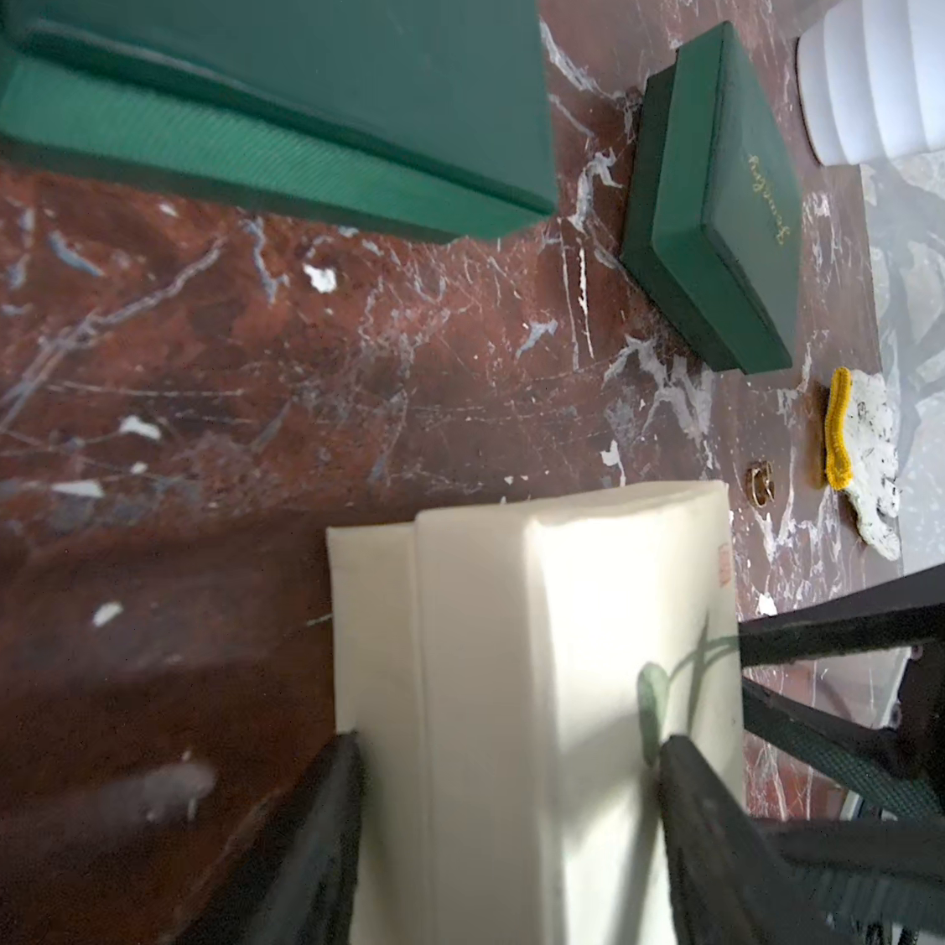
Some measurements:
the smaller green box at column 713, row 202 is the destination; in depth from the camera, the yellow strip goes closer
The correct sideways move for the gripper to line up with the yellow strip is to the right.
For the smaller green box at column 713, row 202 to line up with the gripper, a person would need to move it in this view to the left.
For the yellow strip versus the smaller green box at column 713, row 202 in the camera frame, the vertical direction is down.
